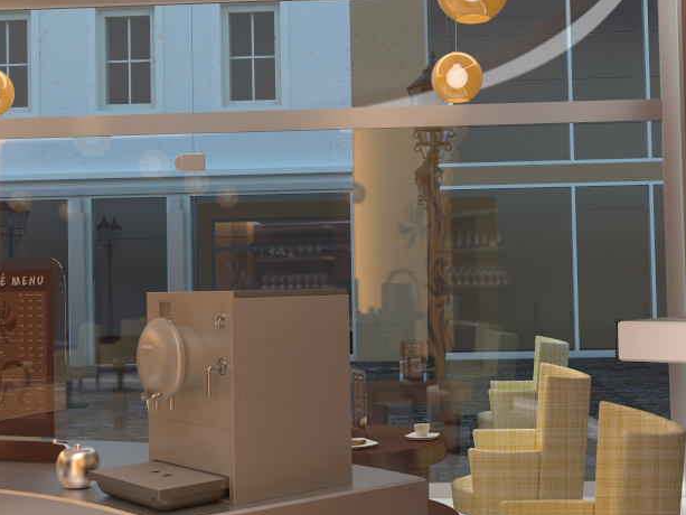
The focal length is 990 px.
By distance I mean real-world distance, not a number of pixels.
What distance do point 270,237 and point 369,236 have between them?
680 mm

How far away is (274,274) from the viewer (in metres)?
6.78

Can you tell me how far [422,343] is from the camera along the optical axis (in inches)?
263

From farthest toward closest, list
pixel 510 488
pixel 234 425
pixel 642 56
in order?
pixel 642 56
pixel 510 488
pixel 234 425

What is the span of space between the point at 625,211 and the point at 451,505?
226cm

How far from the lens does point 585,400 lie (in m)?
4.62

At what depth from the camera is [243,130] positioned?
681cm

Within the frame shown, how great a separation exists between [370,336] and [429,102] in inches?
64.4

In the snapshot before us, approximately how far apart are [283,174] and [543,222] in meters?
1.79

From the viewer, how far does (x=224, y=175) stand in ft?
22.4

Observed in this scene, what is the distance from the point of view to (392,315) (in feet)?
22.0

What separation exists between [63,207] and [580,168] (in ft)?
11.6

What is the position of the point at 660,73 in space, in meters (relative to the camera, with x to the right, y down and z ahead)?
(2.14, -1.24, 6.60)

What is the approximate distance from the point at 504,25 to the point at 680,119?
4.38 feet

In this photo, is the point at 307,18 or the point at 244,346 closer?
the point at 244,346

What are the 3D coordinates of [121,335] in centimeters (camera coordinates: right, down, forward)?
(-152, 53, 685)

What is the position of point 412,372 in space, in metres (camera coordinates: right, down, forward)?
(0.47, 0.77, 6.69)

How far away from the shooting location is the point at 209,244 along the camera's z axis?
6.82 meters

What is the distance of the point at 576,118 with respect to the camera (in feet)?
21.7

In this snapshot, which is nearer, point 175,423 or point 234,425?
point 234,425

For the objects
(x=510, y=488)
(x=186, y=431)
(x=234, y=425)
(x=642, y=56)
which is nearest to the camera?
(x=234, y=425)

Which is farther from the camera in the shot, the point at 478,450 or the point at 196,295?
the point at 478,450

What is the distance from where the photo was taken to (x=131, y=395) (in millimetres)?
6837
